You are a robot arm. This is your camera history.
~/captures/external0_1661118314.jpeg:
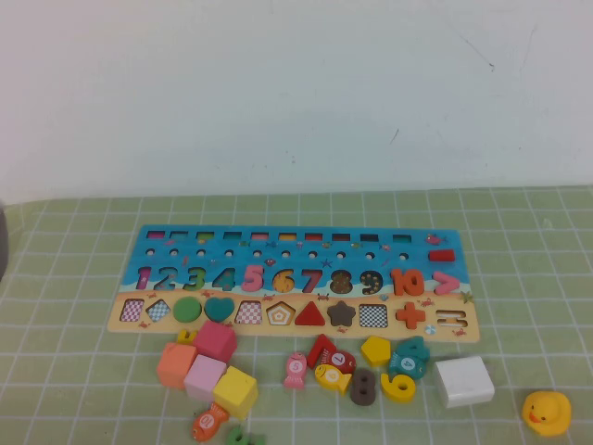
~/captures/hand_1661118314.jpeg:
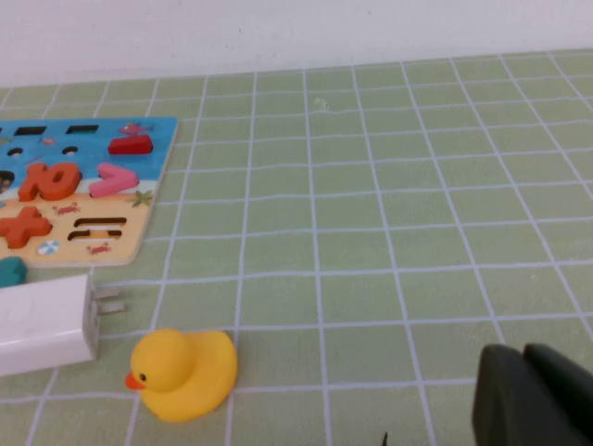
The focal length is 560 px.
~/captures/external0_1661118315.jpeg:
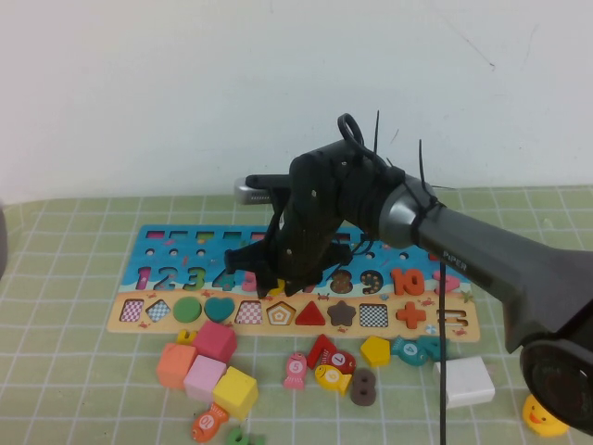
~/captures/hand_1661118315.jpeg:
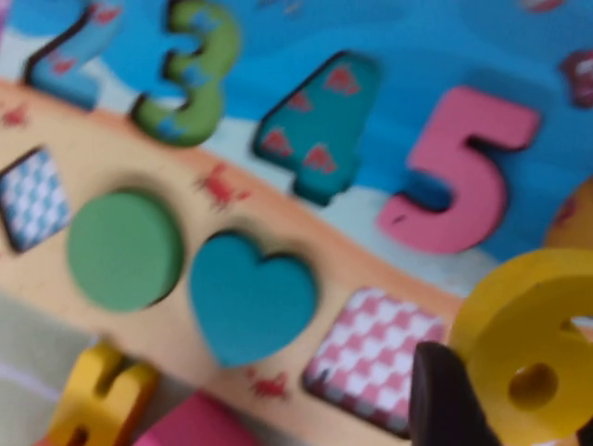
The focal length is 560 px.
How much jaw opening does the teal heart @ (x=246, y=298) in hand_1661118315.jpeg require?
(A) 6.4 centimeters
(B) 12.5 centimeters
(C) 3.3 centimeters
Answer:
(C) 3.3 centimeters
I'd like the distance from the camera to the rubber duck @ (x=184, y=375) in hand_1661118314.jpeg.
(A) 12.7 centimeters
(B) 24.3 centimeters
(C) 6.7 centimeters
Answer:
(B) 24.3 centimeters
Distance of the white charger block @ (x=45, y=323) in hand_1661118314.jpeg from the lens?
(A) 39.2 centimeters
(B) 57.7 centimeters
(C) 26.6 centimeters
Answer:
(C) 26.6 centimeters
